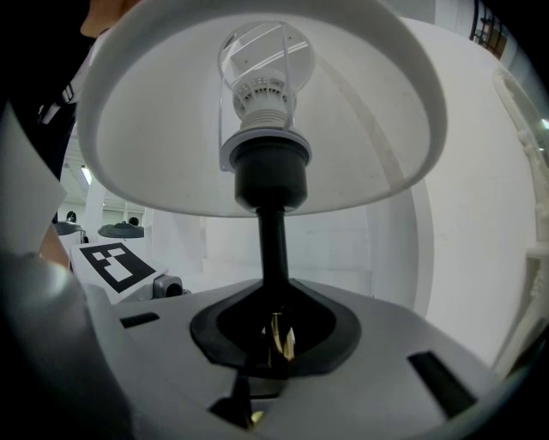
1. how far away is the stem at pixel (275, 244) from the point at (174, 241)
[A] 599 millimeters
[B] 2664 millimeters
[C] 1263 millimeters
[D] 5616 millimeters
[A] 599 millimeters
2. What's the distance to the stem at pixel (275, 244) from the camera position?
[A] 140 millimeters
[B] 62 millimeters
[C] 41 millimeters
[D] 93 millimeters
[D] 93 millimeters
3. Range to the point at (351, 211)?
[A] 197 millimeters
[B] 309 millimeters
[B] 309 millimeters
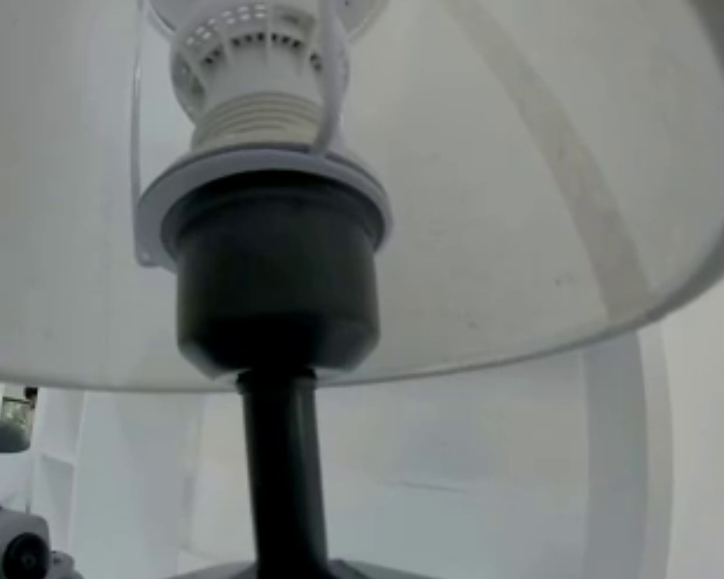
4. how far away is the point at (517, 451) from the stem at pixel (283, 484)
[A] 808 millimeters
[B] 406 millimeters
[B] 406 millimeters
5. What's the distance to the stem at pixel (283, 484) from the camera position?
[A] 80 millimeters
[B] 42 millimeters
[A] 80 millimeters
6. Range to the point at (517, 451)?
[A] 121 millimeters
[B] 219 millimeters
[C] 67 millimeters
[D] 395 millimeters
[D] 395 millimeters
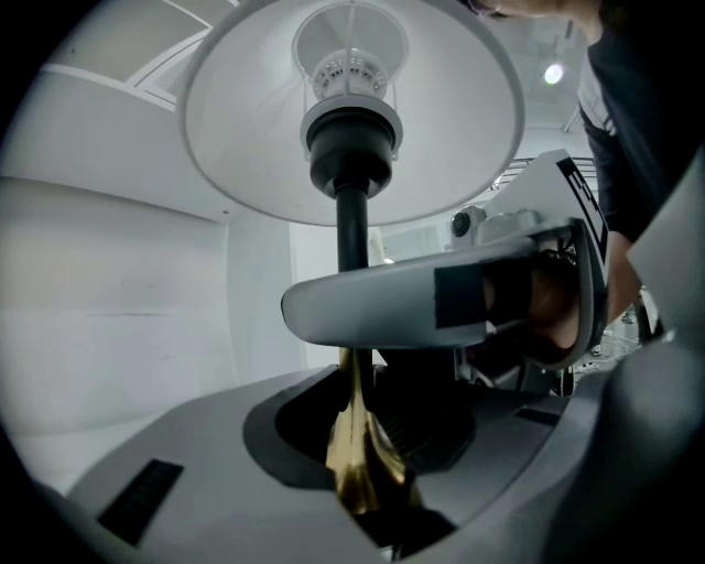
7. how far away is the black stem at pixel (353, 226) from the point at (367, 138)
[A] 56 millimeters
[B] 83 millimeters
[A] 56 millimeters
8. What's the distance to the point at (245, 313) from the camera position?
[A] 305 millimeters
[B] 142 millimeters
[A] 305 millimeters
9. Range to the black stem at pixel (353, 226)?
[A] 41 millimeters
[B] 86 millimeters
[B] 86 millimeters
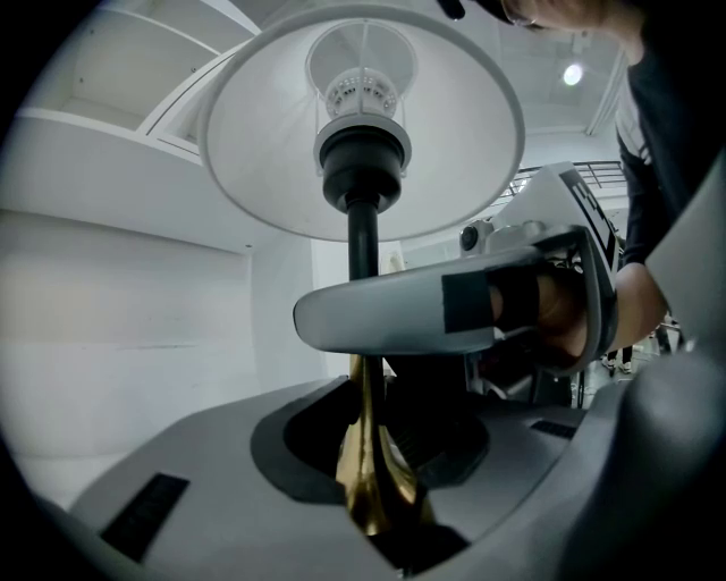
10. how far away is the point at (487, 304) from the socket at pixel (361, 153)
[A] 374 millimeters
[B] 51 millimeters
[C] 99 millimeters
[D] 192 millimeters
[C] 99 millimeters
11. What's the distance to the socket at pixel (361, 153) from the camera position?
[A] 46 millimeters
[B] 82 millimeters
[B] 82 millimeters
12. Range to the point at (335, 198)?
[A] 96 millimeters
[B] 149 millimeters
[A] 96 millimeters
